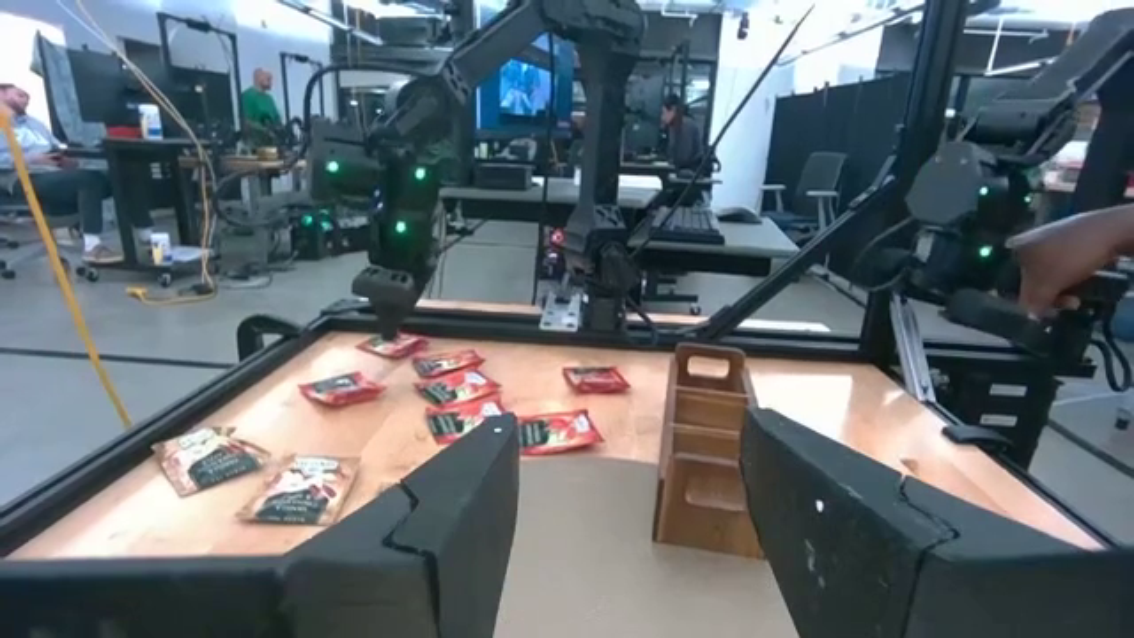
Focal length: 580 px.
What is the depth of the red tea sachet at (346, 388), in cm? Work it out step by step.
Physical span ≈ 6.6 cm
Endpoints: (309, 396), (376, 383)
Span in pixels = sqrt((376 - 309)^2 + (396 - 383)^2) = 68 px
Depth = focal length * physical span / span in pixels = 580 * 6.6 / 68 = 56.3 cm
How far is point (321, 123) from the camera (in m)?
0.550
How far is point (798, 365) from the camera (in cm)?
72.9
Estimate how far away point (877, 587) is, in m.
0.065
